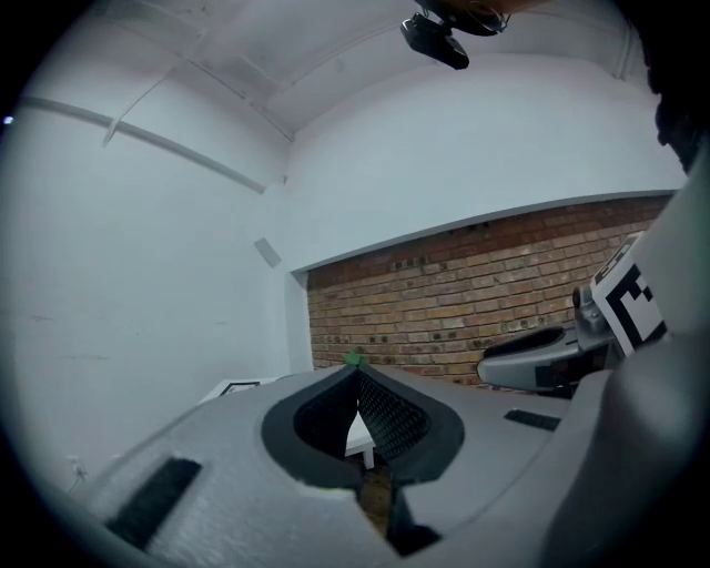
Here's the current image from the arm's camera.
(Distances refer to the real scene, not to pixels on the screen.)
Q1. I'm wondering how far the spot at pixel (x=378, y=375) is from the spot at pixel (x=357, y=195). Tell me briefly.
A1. Around 105.8 cm, point to point.

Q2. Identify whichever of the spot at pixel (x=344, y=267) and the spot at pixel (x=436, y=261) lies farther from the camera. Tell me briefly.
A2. The spot at pixel (x=344, y=267), I'd say.

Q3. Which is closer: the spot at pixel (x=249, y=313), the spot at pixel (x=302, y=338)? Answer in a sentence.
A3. The spot at pixel (x=249, y=313) is closest.

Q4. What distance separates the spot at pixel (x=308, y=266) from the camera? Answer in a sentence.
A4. I'd say 112.3 cm.

